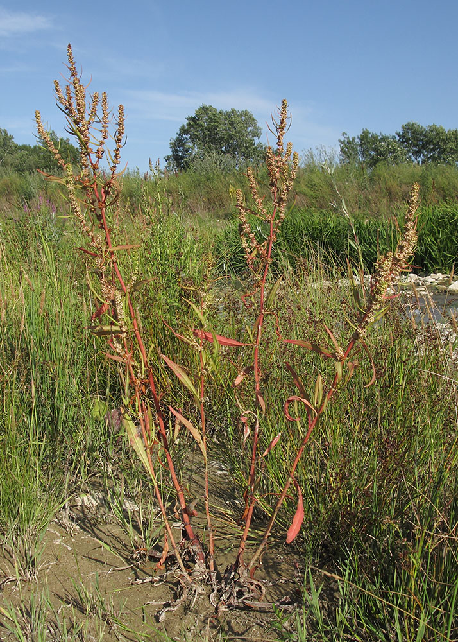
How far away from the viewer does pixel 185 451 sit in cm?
234

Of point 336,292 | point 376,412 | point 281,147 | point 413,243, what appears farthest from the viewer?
point 336,292

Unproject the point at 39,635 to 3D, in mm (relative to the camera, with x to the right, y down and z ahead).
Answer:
(-508, 843, 1372)

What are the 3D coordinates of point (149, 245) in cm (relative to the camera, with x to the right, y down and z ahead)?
(-53, -50, 342)

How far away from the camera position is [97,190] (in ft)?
4.66

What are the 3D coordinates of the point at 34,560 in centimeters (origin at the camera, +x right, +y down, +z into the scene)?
(-70, 86, 183)

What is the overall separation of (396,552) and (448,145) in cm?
3873

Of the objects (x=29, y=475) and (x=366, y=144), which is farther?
(x=366, y=144)

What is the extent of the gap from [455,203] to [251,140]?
80.3 feet

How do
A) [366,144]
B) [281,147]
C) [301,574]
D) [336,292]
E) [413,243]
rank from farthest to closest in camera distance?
[366,144], [336,292], [301,574], [281,147], [413,243]

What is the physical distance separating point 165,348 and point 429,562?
1790 mm

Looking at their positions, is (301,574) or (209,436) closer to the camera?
(301,574)

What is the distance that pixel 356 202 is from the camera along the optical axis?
11.2m

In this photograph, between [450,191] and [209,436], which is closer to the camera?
[209,436]

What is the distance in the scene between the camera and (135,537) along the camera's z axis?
1899 millimetres

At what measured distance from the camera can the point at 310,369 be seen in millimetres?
2344

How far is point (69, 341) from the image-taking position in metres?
2.39

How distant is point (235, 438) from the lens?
7.91ft

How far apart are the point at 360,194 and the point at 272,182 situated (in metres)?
10.6

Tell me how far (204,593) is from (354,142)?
3731cm

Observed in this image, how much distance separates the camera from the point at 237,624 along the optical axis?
5.10ft

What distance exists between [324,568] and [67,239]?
4.07m

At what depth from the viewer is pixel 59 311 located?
2693 millimetres
